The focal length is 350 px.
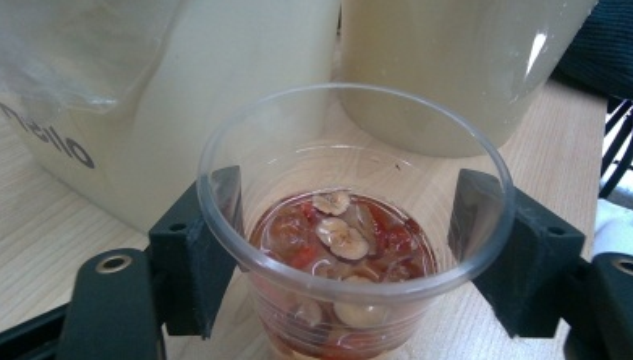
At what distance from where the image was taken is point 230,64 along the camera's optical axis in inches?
5.10

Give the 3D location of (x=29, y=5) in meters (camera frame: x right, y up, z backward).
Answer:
(-0.073, 0.044, -0.089)

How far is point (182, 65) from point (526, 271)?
11.1 centimetres

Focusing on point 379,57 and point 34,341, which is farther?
point 379,57

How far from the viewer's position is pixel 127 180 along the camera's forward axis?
142 millimetres

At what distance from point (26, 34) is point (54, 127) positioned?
2.37 inches

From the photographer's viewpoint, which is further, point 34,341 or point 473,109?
point 473,109

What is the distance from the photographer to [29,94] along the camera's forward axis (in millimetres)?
102

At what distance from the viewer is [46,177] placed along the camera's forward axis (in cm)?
20.0

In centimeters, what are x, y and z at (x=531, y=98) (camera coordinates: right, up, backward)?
(13.7, 5.2, -22.2)

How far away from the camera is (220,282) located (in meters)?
0.08

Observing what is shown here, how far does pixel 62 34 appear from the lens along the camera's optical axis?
9.3 centimetres

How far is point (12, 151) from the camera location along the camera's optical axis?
0.21m

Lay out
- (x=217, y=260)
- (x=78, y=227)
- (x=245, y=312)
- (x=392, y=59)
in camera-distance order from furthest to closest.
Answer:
(x=392, y=59) > (x=78, y=227) > (x=245, y=312) > (x=217, y=260)

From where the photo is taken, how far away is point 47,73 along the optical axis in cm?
9.9

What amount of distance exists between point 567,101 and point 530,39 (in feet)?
0.46

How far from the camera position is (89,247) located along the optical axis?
16.9 cm

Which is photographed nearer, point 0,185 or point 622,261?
point 622,261

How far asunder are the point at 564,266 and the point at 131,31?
11.9 cm

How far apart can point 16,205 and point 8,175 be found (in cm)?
2.8

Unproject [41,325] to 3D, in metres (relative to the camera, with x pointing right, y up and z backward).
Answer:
(-0.048, -0.025, -0.060)

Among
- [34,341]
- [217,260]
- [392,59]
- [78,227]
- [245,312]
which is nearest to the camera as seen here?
[34,341]

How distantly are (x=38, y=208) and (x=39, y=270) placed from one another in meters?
0.04
